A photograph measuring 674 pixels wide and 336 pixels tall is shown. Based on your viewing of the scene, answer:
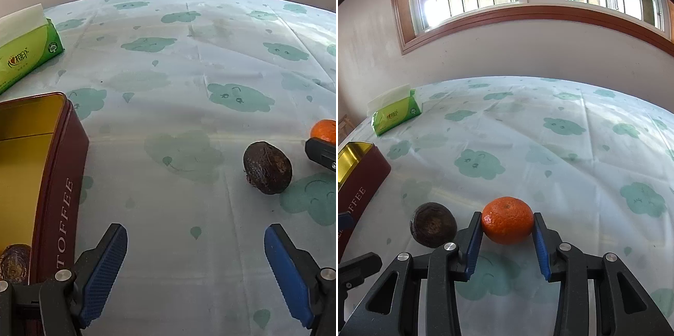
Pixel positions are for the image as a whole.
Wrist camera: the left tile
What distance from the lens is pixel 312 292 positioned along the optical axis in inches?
2.34

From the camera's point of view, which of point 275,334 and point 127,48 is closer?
point 275,334

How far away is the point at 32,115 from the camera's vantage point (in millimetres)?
179

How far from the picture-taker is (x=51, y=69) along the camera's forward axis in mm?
265

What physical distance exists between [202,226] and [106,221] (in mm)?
66

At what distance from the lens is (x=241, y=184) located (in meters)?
0.168

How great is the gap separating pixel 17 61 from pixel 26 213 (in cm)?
20.5

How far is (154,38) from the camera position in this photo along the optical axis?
284mm

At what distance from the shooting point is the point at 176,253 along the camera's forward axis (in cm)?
14.6

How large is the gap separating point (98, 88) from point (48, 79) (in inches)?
3.27

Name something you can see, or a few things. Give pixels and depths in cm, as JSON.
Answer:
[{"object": "tin", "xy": [60, 197], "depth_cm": 13.7}]

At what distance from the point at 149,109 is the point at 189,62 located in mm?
85

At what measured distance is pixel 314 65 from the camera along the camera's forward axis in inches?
9.79

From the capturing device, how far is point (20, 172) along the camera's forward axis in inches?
7.25

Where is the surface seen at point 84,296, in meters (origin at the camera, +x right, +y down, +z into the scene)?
(-0.029, 0.043, 0.068)

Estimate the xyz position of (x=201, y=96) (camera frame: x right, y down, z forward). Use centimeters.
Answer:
(3.1, -6.9, 21.8)

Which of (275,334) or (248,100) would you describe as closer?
(275,334)
